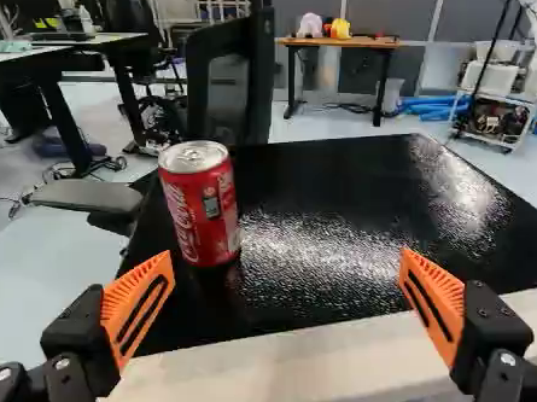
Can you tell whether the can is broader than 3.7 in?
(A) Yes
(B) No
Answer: B
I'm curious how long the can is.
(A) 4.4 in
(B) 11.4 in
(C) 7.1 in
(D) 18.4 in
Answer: A
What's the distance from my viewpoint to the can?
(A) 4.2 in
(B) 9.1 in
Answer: B
